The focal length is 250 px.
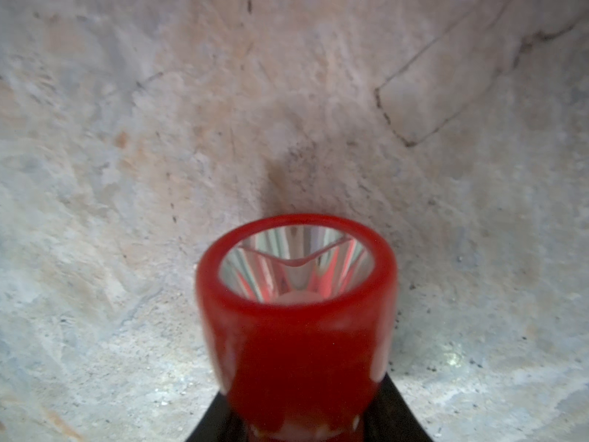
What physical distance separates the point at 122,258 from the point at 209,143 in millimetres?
54

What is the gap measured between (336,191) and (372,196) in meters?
0.01

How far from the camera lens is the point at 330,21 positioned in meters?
0.06

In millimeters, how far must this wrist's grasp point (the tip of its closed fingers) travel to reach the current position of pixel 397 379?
38

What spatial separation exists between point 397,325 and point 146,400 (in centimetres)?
11.8

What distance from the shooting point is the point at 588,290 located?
7.8 cm

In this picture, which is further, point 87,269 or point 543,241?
point 87,269

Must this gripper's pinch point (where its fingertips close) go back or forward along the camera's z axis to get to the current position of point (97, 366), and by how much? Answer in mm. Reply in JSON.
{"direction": "forward", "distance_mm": 19}

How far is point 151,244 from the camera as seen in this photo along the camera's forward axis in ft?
0.30

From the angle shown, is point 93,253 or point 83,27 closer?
point 83,27

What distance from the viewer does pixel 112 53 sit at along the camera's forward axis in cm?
7.3

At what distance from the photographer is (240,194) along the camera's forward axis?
0.267ft

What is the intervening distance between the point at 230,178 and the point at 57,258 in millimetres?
77

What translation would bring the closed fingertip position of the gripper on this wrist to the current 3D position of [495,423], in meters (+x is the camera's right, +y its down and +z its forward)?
(0.078, 0.027, 0.003)

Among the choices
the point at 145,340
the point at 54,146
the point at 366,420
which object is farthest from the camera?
the point at 145,340

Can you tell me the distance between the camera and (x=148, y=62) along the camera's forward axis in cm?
7.2

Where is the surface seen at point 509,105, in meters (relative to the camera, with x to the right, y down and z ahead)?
(0.058, -0.029, 0.065)

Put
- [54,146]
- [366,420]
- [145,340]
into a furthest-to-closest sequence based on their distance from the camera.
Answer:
1. [145,340]
2. [54,146]
3. [366,420]

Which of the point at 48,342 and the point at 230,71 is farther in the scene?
the point at 48,342

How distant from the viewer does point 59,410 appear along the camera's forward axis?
0.13 metres

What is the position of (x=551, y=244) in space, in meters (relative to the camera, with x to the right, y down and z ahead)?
(0.080, 0.007, 0.075)

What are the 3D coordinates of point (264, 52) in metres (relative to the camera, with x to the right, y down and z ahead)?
(-0.008, -0.043, 0.068)

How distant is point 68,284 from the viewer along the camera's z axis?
0.333ft

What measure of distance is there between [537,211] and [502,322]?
0.124ft

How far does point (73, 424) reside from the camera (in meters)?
0.13

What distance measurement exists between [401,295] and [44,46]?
13.2cm

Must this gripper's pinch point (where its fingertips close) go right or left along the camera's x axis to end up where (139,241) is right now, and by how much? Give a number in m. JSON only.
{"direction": "left", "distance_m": 0.060}
